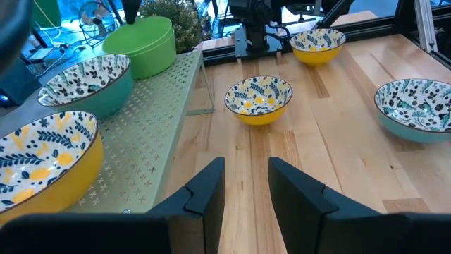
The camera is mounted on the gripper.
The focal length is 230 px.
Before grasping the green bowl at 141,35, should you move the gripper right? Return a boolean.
False
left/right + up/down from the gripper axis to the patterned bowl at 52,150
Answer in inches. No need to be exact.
8 to the left, 2 down
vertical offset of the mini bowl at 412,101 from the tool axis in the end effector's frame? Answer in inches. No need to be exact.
1 down
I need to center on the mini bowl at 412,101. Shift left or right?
right
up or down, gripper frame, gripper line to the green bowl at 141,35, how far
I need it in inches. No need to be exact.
3 up
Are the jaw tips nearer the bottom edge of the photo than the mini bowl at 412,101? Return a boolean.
True
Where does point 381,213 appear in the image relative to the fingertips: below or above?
Below
